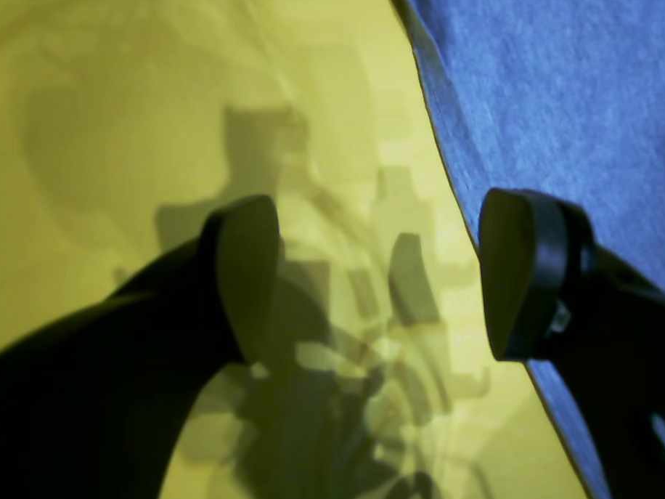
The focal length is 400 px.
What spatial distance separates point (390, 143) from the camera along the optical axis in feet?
0.65

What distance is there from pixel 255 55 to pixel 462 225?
13.6 centimetres

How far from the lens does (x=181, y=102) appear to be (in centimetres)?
21.3

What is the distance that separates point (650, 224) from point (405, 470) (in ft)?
0.58

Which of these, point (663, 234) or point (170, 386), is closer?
point (170, 386)

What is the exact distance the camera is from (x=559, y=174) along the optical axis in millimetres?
182

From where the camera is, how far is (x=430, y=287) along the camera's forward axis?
7.80 inches

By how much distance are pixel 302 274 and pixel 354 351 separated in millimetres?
48

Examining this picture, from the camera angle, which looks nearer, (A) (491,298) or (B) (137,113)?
(A) (491,298)

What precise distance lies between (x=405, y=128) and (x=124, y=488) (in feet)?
0.58

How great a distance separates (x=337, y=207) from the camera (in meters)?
0.20

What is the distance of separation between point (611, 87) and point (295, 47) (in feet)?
0.52

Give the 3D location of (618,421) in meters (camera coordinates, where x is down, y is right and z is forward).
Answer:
(0.031, 0.052, 0.064)

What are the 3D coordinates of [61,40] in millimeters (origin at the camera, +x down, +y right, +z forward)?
(-108, -138, 222)

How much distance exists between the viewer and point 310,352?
0.679 ft

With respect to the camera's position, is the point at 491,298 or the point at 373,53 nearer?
the point at 491,298

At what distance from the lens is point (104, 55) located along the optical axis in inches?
8.62

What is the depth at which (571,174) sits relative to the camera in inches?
7.12

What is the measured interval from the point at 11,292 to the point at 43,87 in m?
0.11

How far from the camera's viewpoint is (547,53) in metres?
0.18

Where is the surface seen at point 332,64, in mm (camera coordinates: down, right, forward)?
(-93, 1, 201)
